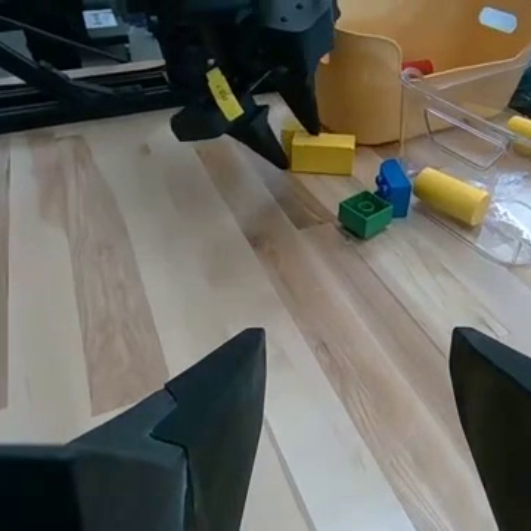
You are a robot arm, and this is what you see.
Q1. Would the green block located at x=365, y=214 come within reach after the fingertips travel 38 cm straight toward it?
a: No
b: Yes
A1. b

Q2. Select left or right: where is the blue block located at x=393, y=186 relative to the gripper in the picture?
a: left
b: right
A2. b

